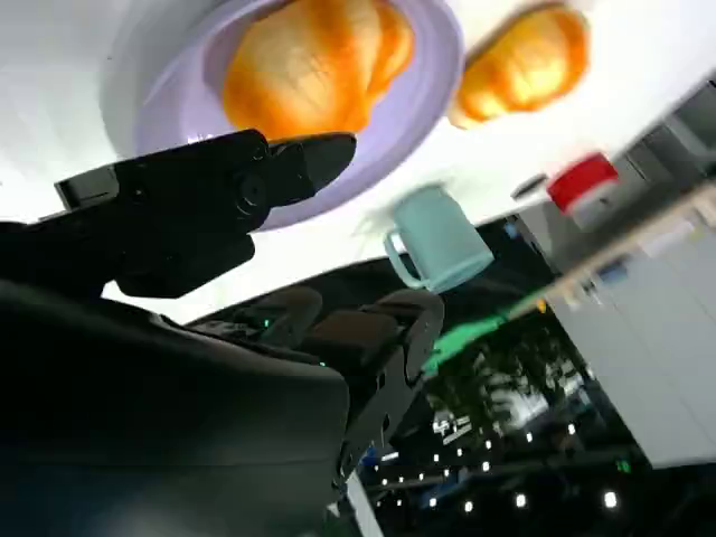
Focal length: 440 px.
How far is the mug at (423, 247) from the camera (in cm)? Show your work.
Actual size ≈ 9.3 cm
Edge pixels: (394, 267), (466, 218)
Apparent size = √((466 − 394)² + (267 − 218)²) = 87 px
Distance = focal length × actual size ÷ apparent size = 440 × 9.3 ÷ 87 = 47.0 cm
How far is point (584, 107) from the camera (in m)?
0.47
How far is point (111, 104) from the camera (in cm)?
20.3
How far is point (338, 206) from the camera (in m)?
0.35
